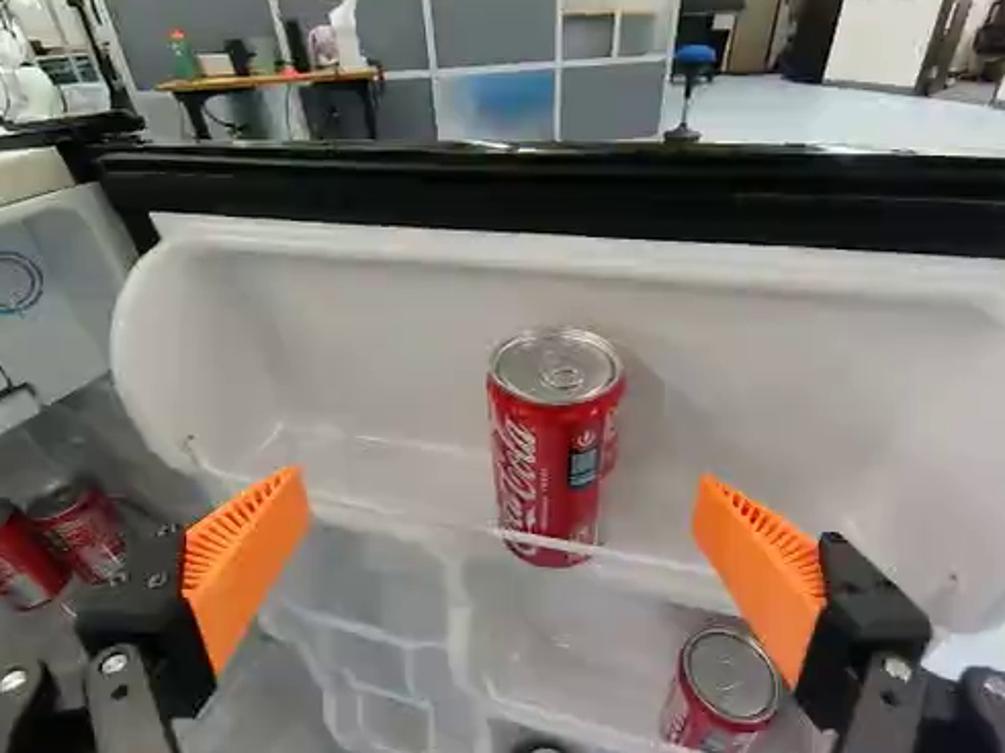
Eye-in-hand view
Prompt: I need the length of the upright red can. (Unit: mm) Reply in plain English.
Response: Maybe 92 millimeters.

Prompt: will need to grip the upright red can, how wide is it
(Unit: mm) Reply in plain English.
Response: Around 50 millimeters across.

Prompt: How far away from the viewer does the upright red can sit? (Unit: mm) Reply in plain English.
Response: Maybe 190 millimeters.

